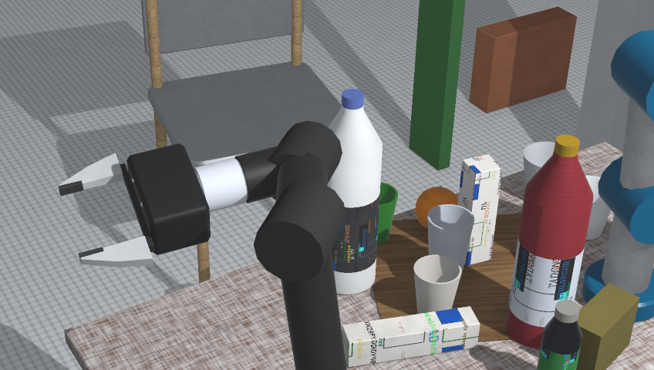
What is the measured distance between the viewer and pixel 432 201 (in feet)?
5.525

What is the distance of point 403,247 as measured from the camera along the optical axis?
168.3cm

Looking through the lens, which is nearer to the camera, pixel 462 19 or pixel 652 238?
pixel 652 238

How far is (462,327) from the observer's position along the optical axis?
1.462 m

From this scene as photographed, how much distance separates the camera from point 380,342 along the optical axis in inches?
56.72

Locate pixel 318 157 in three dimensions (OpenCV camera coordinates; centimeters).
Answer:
(-0.9, -2.9, 112.9)

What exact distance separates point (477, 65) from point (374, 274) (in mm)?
2078

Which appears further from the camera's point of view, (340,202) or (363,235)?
(363,235)

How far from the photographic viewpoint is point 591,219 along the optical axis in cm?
168.5

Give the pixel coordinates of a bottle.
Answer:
[561, 338]

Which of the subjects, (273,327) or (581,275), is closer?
(273,327)

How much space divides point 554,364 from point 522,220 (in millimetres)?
192

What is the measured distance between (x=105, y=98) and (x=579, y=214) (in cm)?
253.1

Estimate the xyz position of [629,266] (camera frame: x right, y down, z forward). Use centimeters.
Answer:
(42.9, 11.5, 151.9)

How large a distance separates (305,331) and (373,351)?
1.389ft

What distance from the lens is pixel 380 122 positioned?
11.608 ft

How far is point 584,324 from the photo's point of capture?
140.7cm

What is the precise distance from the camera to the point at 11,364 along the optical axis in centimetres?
253.5
